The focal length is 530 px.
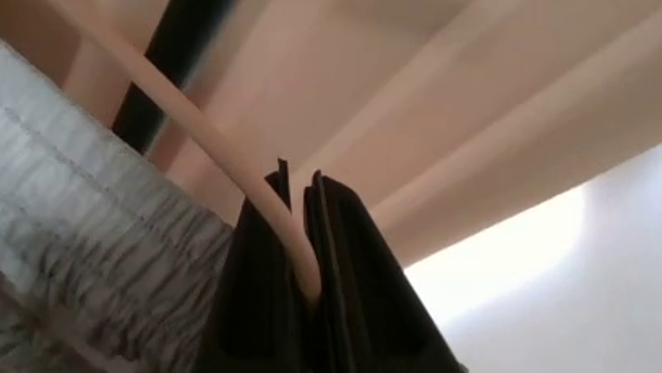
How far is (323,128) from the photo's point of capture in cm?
73.8

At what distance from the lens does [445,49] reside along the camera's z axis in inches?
24.77

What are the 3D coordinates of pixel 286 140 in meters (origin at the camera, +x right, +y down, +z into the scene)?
(-0.065, -0.065, 0.757)

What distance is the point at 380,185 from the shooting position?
33.96 inches

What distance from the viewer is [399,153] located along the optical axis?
0.795m

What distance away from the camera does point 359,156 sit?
79.9 centimetres

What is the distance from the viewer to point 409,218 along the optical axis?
95.5 centimetres

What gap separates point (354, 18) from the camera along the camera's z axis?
0.585 m

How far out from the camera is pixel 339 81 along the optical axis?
66.6 centimetres

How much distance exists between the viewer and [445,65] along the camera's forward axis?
0.651 metres
